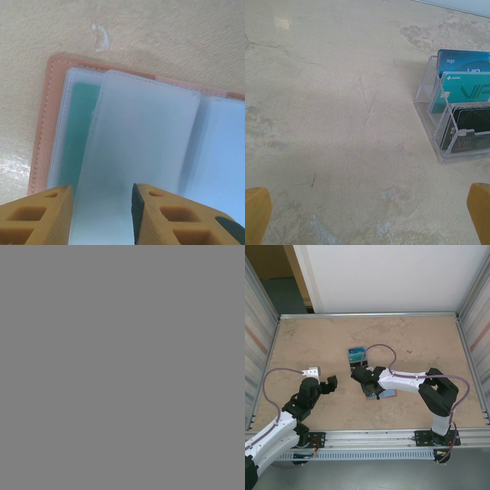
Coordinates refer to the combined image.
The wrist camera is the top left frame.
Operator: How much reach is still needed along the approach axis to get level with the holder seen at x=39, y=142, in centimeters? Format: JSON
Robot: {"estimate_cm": 2.7}
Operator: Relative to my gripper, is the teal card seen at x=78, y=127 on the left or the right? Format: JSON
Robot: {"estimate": "left"}
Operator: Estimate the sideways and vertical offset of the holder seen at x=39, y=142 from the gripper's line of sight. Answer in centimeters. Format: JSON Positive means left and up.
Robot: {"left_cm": 3.7, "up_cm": 1.0}
